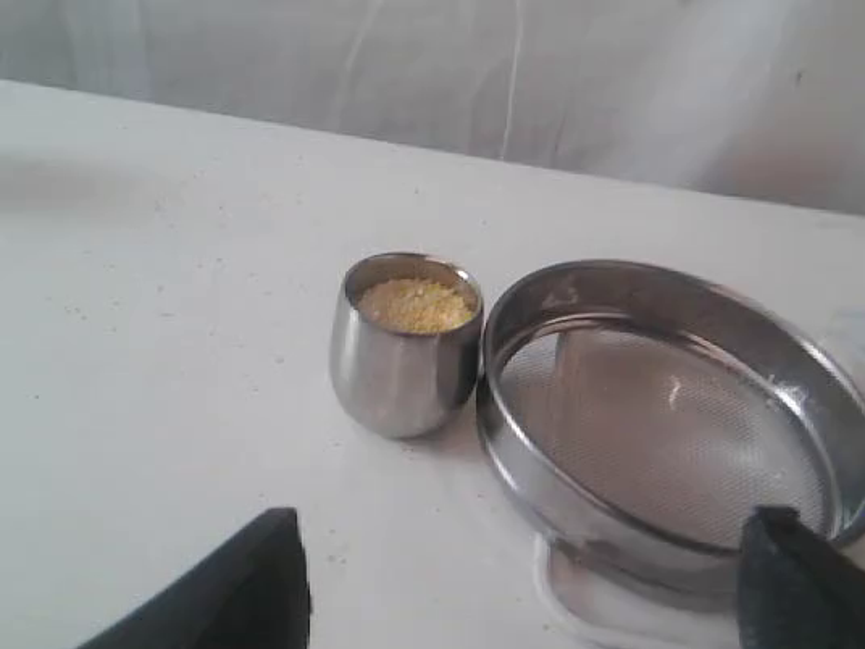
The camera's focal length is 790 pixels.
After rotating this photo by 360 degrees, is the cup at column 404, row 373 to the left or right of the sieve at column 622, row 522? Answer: Left
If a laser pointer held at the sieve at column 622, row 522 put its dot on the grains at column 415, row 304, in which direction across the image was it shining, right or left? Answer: Left
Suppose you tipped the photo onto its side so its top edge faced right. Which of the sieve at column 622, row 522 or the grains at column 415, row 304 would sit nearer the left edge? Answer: The sieve
